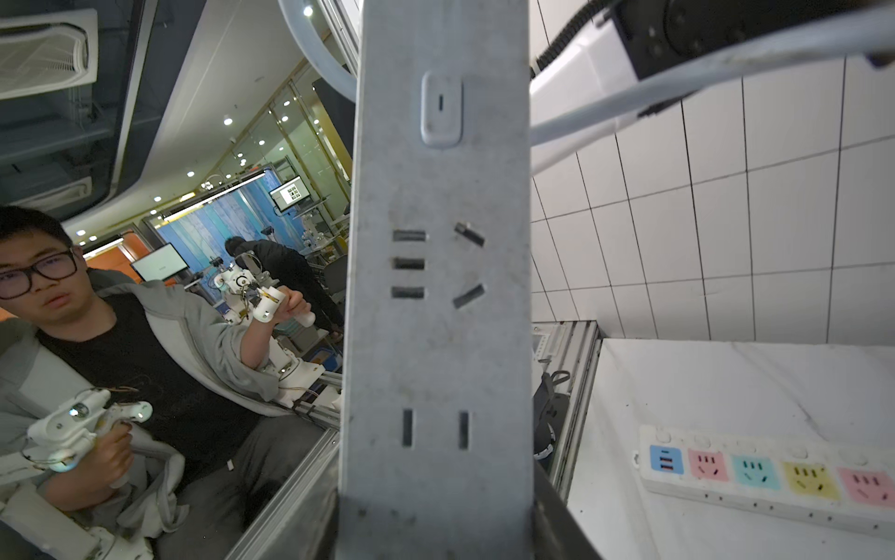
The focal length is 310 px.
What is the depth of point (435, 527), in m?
0.072
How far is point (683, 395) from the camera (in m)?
0.499
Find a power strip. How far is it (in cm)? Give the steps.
Position in the image: (435, 291)
Endpoints: (348, 279), (529, 279)
Size in pixels = 529 − 348 = 181 px
Real size ≈ 4.4 cm
Depth = focal length × real size / size in pixels = 310 × 4.4 / 181 = 7.5 cm
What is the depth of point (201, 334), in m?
0.830
